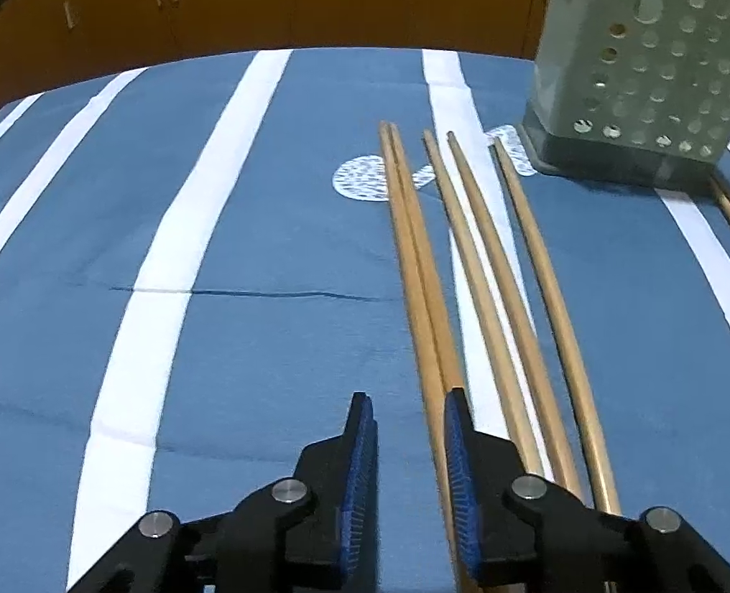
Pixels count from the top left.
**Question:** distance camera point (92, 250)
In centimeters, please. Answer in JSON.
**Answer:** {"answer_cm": 18.5}

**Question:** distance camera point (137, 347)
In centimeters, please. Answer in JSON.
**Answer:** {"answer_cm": 15.5}

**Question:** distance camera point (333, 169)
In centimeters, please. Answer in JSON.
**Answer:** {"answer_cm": 22.0}

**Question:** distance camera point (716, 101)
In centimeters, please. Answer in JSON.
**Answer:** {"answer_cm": 17.1}

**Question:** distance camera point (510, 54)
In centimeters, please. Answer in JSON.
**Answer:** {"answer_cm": 125.5}

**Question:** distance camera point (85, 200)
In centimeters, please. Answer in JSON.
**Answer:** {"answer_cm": 20.9}

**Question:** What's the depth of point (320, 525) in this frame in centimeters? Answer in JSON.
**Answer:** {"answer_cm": 6.9}

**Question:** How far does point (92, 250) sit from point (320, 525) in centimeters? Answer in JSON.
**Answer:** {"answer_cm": 18.0}

